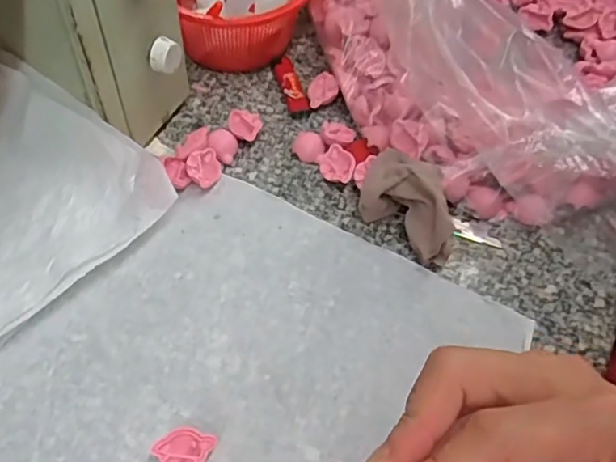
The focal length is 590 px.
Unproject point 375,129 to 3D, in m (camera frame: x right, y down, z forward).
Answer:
(0.056, -0.085, 0.523)

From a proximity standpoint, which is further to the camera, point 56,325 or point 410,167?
point 410,167

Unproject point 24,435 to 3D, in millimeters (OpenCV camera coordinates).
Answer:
(-181, 131, 360)

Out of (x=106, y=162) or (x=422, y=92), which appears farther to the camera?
(x=422, y=92)

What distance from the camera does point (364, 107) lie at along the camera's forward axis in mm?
532

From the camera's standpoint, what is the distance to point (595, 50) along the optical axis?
0.609 metres

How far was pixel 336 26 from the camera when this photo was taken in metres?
0.558

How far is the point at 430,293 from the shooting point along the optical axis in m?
0.446

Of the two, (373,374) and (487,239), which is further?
(487,239)

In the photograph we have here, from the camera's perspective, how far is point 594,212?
50.1 cm

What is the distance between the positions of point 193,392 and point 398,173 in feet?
0.723

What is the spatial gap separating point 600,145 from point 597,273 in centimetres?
9.7

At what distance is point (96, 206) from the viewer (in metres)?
0.440

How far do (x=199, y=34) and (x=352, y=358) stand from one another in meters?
0.317

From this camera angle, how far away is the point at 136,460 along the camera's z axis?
35.6cm

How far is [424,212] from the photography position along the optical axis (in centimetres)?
45.3

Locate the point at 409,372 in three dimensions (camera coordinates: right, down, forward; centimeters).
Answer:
(6.9, 9.8, 40.5)

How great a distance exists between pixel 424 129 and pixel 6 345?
1.172 ft

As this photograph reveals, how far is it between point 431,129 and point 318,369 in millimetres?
219

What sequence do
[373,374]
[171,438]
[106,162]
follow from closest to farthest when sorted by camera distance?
1. [171,438]
2. [373,374]
3. [106,162]

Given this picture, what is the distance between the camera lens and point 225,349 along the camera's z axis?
1.334 feet

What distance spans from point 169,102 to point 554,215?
33.4 cm

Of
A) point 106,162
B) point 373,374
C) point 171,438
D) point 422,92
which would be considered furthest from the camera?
point 422,92
